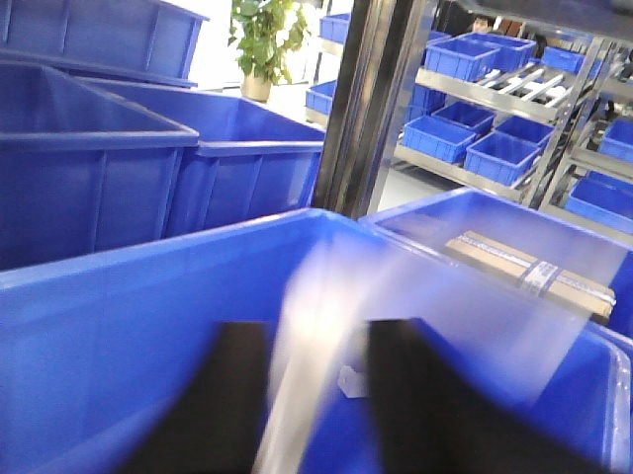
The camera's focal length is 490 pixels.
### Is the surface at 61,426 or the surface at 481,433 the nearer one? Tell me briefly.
Closer: the surface at 481,433

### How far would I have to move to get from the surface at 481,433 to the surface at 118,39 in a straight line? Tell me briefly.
I'd say 99.7cm.

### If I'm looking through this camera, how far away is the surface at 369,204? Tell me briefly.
I'd estimate 75.4cm.

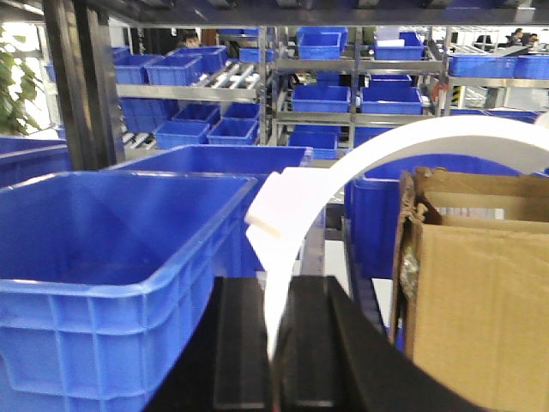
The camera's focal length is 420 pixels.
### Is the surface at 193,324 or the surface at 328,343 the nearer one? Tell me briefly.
Closer: the surface at 328,343

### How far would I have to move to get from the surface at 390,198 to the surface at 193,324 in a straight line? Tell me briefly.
I'd say 37.2cm.

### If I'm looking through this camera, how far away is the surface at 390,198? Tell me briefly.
I'd estimate 62.7cm.

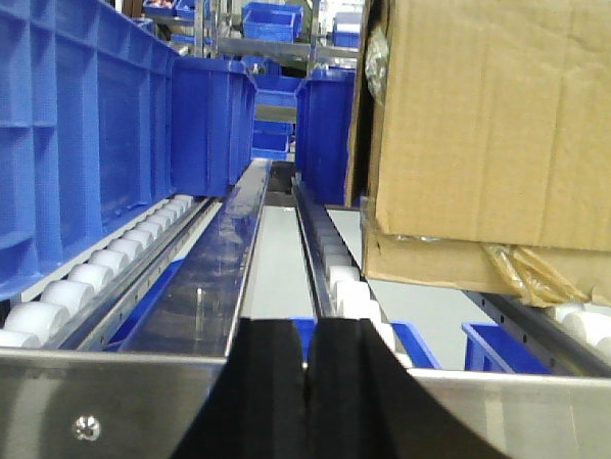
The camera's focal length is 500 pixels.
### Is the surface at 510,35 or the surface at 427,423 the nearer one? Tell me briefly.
Closer: the surface at 427,423

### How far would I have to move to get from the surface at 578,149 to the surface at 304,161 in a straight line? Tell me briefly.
I'd say 43.6cm.

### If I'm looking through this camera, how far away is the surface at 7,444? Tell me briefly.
I'd estimate 16.2cm.

